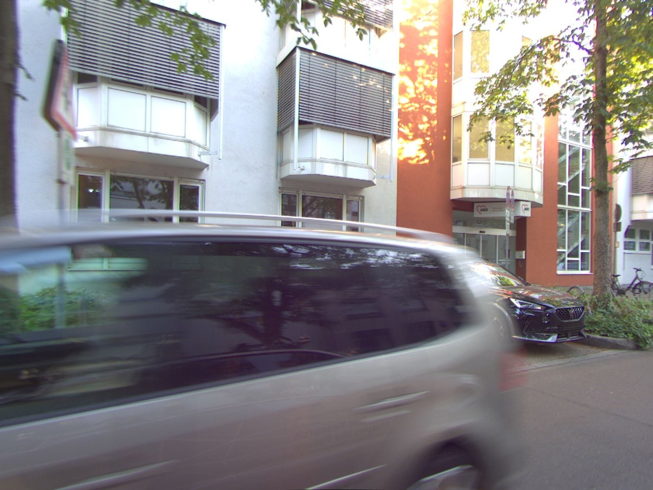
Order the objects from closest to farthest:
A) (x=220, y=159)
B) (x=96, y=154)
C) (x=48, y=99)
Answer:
(x=48, y=99), (x=96, y=154), (x=220, y=159)

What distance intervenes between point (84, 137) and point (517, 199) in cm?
1290

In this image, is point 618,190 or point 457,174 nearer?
point 457,174

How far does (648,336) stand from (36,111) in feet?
32.1

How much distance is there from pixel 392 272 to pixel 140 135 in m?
7.78

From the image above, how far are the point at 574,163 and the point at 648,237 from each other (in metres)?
7.35

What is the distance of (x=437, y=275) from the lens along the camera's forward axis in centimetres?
194

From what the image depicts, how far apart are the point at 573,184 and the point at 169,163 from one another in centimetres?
2006

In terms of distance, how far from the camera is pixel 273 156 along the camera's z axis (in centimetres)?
1088

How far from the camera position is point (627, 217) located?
1977 centimetres

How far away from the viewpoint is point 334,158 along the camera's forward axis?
10.4 m

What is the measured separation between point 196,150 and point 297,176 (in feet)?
9.69

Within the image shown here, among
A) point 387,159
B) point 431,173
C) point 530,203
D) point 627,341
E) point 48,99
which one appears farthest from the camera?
point 530,203

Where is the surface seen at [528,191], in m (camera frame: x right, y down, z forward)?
(7.26, -1.83, 14.17)

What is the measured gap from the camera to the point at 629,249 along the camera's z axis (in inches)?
802

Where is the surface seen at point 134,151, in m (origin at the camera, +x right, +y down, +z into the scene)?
(-4.02, -1.89, 8.58)

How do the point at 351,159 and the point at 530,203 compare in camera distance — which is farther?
the point at 530,203

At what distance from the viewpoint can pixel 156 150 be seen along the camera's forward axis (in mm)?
8430

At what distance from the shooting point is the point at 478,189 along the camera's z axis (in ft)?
44.8

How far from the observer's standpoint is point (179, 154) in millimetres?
8856

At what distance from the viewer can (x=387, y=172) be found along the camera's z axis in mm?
11062

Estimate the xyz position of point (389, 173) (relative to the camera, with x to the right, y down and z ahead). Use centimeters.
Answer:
(198, -215, 1258)

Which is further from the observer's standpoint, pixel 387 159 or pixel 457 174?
pixel 457 174
